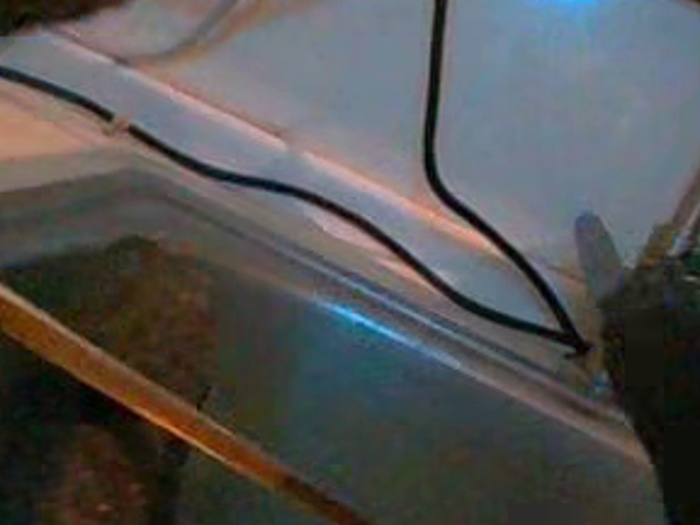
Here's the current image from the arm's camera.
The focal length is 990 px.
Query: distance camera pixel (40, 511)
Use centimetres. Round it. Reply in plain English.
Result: Measured from the camera, pixel (40, 511) is 6 centimetres away.
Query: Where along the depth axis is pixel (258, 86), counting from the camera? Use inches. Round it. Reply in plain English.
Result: Pixel (258, 86) sits 22 inches from the camera.
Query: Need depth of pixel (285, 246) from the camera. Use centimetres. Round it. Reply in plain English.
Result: The estimated depth of pixel (285, 246) from the camera is 49 centimetres.
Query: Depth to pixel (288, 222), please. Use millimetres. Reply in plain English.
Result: The depth of pixel (288, 222) is 525 millimetres.
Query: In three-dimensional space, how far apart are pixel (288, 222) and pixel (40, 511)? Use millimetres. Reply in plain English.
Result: Pixel (288, 222) and pixel (40, 511) are 464 millimetres apart.
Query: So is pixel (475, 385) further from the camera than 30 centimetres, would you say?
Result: yes
